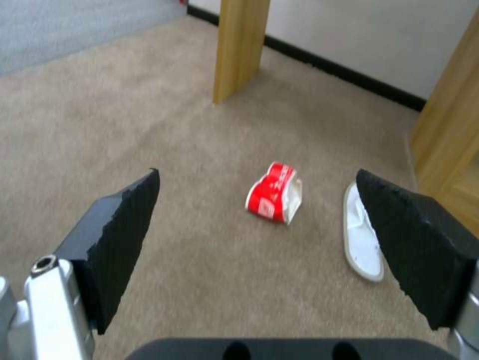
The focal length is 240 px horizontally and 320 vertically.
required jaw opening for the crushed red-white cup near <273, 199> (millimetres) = 114
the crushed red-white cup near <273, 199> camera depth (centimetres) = 54.7
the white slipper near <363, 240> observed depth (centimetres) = 53.2
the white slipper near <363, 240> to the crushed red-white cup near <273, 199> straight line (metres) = 0.210
